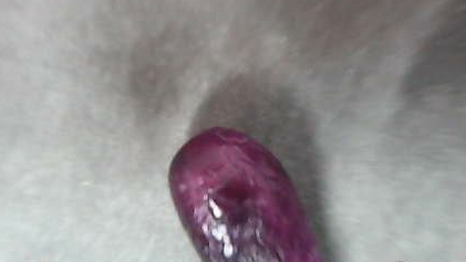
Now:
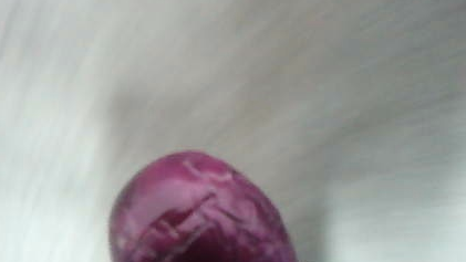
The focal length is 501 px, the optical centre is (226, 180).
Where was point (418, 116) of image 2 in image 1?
[436, 89]
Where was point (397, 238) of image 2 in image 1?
[393, 185]
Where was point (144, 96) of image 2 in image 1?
[220, 15]
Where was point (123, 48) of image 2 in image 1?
out of view
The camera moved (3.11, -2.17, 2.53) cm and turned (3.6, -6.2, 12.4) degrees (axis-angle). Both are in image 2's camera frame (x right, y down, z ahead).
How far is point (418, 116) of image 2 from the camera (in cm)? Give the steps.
In image 1: (436, 89)
Lens distortion: small
Corrected for the turn = (436, 89) rotated by (-3.6, 6.2, -12.4) degrees = (477, 67)
Disparity in x = 477 − 418 = 59 px
Pixels from centre = 477 − 226 = 251 px
Depth = (focal length × move right − pixels from centre × move ahead) ÷ disparity = (501 × 3.11 − 251 × 2.53) ÷ 59 = (1558.11 − 635.03) ÷ 59 = 923.08 ÷ 59 = 15.6 cm
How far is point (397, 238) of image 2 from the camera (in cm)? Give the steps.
In image 1: (393, 185)
Lens distortion: small
Corrected for the turn = (393, 185) rotated by (-3.6, 6.2, -12.4) degrees = (456, 174)
Disparity in y = 174 − 238 = -64 px
Pixels from centre = 174 − 180 = -6 px
Depth = (focal length × move down − pixels from centre × move ahead) ÷ disparity = (501 × (-2.17) − (-6) × 2.53) ÷ (-64) = (-1087.17 − (-15.18)) ÷ (-64) = -1071.99 ÷ (-64) = 16.7 cm
